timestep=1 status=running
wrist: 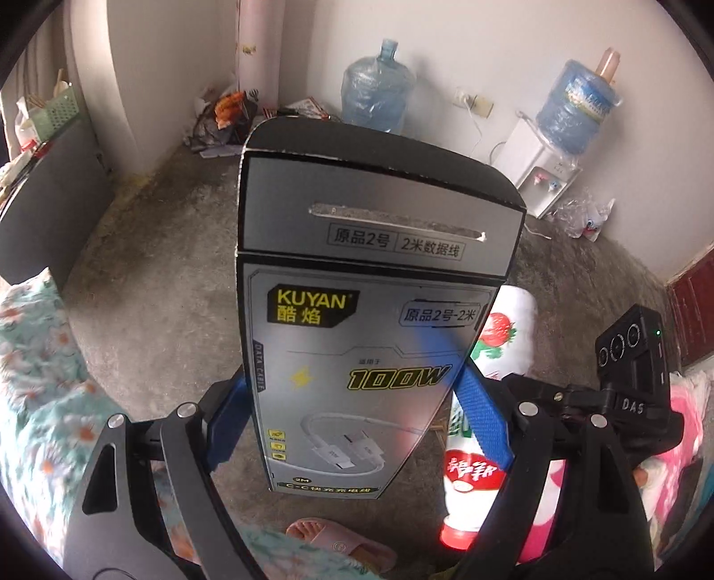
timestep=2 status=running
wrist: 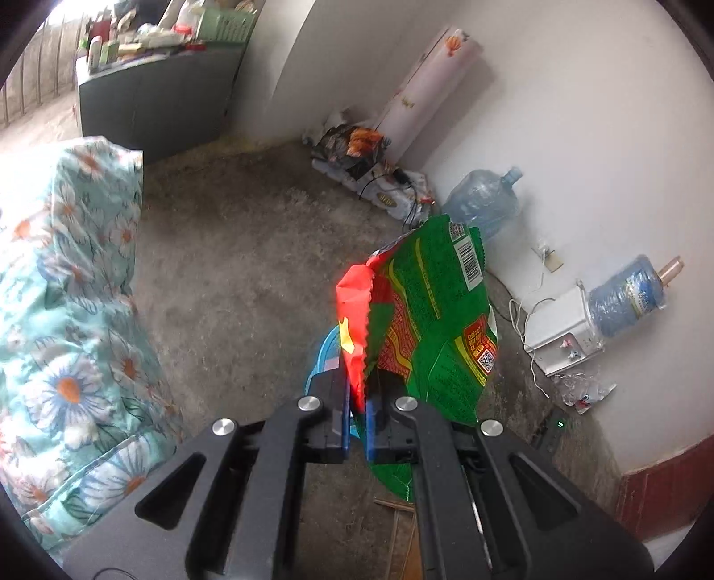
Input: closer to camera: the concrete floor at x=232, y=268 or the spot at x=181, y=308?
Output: The spot at x=181, y=308
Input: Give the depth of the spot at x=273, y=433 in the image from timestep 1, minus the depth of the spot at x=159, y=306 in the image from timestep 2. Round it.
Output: -18 in
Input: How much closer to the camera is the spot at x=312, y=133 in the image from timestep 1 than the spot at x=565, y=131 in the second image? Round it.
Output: 28 in
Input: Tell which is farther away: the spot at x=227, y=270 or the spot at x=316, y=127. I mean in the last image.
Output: The spot at x=316, y=127
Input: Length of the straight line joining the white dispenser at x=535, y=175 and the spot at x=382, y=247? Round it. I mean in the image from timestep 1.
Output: Roughly 47 in
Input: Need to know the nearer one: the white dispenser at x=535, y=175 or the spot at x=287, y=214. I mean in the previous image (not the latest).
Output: The spot at x=287, y=214
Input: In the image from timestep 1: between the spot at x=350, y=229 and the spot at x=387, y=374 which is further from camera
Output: The spot at x=387, y=374
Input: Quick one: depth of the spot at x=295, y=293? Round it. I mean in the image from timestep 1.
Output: Roughly 3 in
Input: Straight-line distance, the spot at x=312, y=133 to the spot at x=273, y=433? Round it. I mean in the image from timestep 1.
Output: Roughly 4 in
